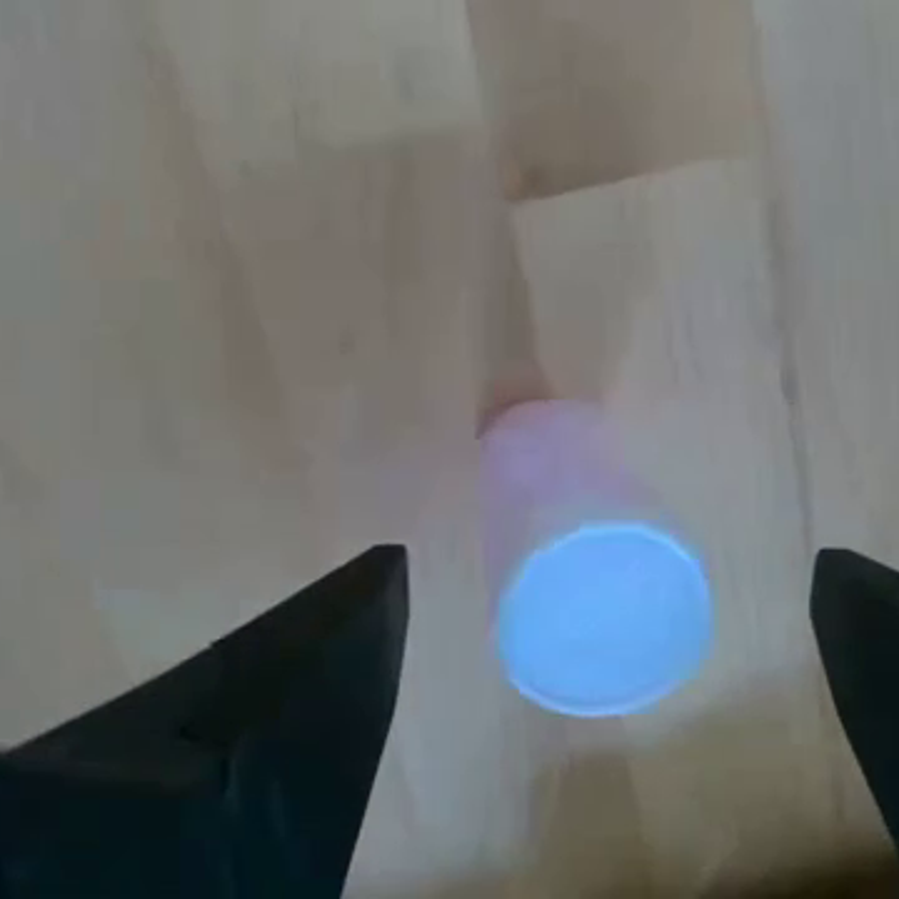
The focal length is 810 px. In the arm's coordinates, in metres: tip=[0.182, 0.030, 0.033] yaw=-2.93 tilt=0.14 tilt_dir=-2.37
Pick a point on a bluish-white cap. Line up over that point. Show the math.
Bluish-white cap: pixel (603, 620)
Spot straight below the gripper: (615, 578)
Error right in the picture ≈ -0.005 m
Error up in the picture ≈ 0.002 m
Picture right, in the arm's axes = (cos(yaw), sin(yaw)) = (cos(-2.93), sin(-2.93)) = (-0.978, -0.210)
Picture up, in the arm's axes = (-sin(yaw), cos(yaw)) = (0.210, -0.978)
Move = error right × picture right + error up × picture up = -0.005 × (-0.978, -0.210) + 0.002 × (0.210, -0.978) = (0.005, -0.001) m
Target = tip + move = (0.182, 0.030) + (0.005, -0.001) = (0.187, 0.029) m
Length of the move = √(0.005² + (-0.001)²) = 0.005 m
Lined up already (within 0.02 m)? 0.005 < 0.02, so yes
